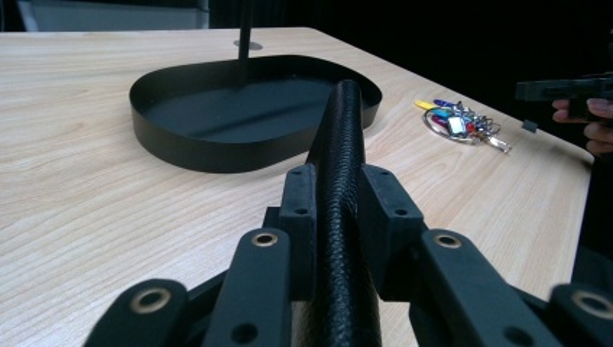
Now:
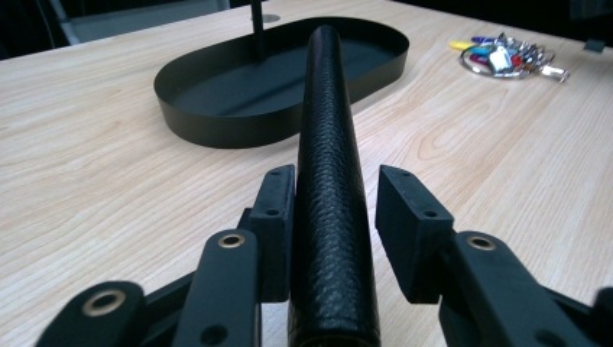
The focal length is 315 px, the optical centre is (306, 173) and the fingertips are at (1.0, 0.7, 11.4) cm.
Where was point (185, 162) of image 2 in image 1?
[152, 179]
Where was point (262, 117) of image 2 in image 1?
[238, 145]
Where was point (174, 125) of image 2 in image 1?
[143, 137]
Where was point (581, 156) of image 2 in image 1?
[518, 223]
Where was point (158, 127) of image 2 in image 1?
[125, 137]
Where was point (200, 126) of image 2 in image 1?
[171, 143]
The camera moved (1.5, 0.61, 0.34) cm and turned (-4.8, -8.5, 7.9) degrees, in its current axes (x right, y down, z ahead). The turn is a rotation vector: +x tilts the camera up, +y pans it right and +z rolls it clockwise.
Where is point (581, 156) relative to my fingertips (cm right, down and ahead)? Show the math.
In image 1: (518, 223)
Lens distortion: small
With the camera's turn undone = (518, 223) rotated by (4.8, 8.5, -7.9) degrees = (596, 164)
Parallax in x = 596 − 581 = 15 px
Pixels from centre = 596 − 306 = 290 px
Depth = (focal length × move right − pixels from centre × move ahead) / parallax = (315 × 1.5 − 290 × 0.34) / 15 = (472.5 − 98.6) / 15 = 373.9 / 15 = 24.9 cm
Right of the camera ≈ 22.0 cm
Down from the camera ≈ -1.4 cm
From the fingertips = (right, down, depth) − fingertips = (22.0, -1.4, 24.9) − (1.0, 0.7, 11.4) = (21.0, -2.1, 13.5) cm
Is that point where the fingertips would close? no
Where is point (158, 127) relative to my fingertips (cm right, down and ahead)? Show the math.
In image 1: (125, 137)
Lens distortion: small
With the camera's turn undone = (125, 137) rotated by (4.8, 8.5, -7.9) degrees = (177, 134)
Parallax in x = 177 − 158 = 19 px
Pixels from centre = 177 − 306 = -129 px
Depth = (focal length × move right − pixels from centre × move ahead) / parallax = (315 × 1.5 − (-129) × 0.34) / 19 = (472.5 − (-43.86)) / 19 = 516.36 / 19 = 27.2 cm
Right of the camera = (x − centre x) × depth / focal length = (158 − 306) × 27.2 / 315 = -12.8 cm
Down from the camera = (y − centre y) × depth / focal length = (127 − 173) × 27.2 / 315 = -4.0 cm
From the fingertips = (right, down, depth) − fingertips = (-12.8, -4.0, 27.2) − (1.0, 0.7, 11.4) = (-13.8, -4.7, 15.8) cm
Is that point where the fingertips would close? no
